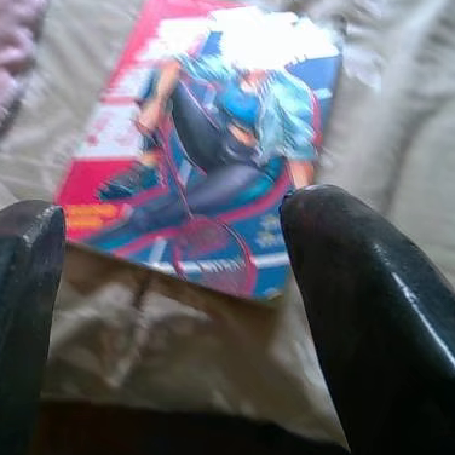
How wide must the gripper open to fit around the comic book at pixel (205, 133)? 14.8 centimetres
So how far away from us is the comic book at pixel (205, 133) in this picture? 31.5 centimetres
